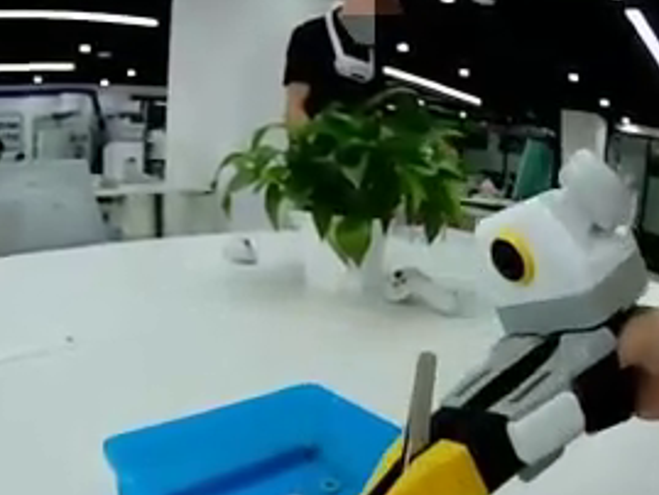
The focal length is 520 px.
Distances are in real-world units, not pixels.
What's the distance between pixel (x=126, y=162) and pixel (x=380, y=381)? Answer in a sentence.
The real-world distance between pixel (x=126, y=162) and pixel (x=380, y=381) is approximately 299 cm.
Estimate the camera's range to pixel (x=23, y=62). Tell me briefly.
The scene depth at pixel (x=23, y=62) is 439 cm.
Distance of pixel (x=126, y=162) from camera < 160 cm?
No
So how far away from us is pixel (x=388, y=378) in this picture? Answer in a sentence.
The distance between the camera and pixel (x=388, y=378) comes out to 52 cm.
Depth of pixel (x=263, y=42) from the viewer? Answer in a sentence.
Seen from the camera, pixel (x=263, y=42) lies at a depth of 298 cm.
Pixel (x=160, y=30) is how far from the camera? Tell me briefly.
The camera is separated from pixel (x=160, y=30) by 495 cm.
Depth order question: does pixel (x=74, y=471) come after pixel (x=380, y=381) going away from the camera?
No
